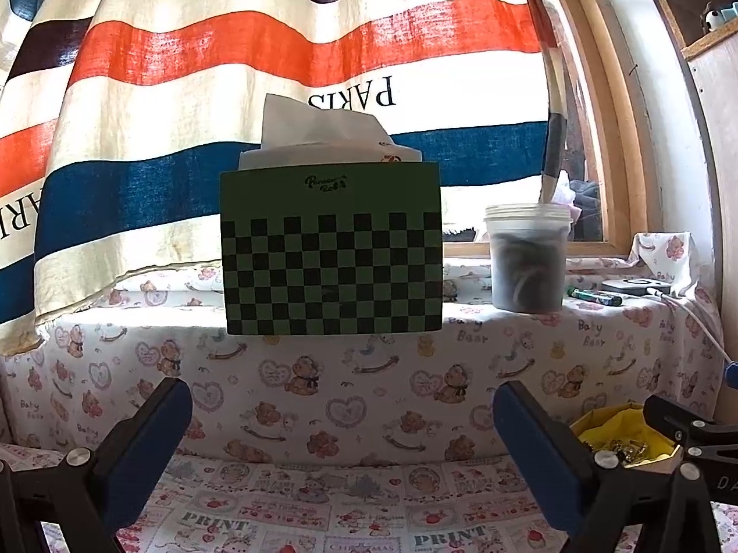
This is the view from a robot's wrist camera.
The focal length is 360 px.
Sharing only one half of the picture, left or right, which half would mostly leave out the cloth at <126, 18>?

right

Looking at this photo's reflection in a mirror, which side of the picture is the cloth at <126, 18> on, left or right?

right

